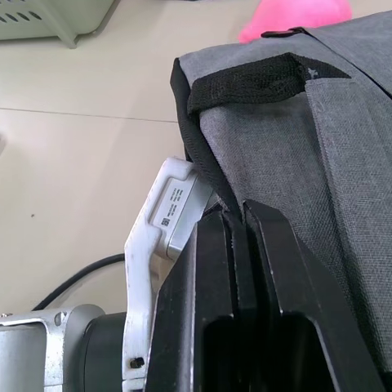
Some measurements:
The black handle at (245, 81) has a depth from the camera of 0.125 metres.
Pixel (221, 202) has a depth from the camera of 0.108 metres.
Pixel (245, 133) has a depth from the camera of 0.122 metres.
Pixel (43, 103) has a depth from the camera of 0.349 metres.
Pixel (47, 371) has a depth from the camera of 0.114 metres.
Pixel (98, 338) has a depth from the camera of 0.122 metres.
